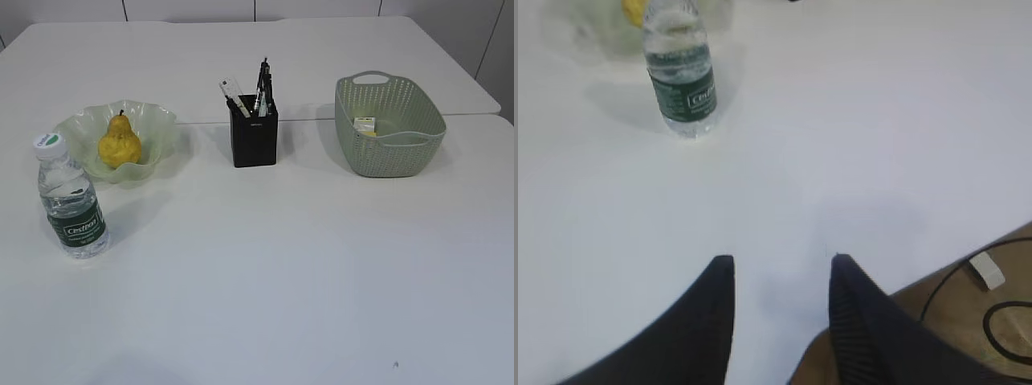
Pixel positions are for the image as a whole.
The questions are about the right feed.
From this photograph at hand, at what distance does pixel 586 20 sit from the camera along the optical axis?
0.536m

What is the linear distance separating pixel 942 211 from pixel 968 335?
4.47 inches

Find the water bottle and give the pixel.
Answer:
[680, 70]

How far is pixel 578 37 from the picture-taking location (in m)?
0.518

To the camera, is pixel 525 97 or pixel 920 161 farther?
pixel 525 97

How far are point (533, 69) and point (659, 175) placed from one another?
0.234 meters

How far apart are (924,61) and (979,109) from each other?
94 mm

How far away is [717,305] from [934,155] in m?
0.386

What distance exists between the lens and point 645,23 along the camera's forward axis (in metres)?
0.332

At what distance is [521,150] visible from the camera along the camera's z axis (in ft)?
1.366

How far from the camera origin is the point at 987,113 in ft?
1.518

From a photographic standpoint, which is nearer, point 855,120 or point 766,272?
point 766,272

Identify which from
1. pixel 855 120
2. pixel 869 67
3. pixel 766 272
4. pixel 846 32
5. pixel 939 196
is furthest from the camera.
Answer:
pixel 846 32

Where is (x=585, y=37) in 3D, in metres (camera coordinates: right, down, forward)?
(-0.247, -0.183, 0.518)

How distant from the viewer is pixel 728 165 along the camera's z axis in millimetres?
411

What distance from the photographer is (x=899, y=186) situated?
40.3 cm

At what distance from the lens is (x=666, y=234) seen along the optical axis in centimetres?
36.6

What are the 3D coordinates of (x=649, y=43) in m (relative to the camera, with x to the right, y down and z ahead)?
(-0.107, -0.116, 0.338)
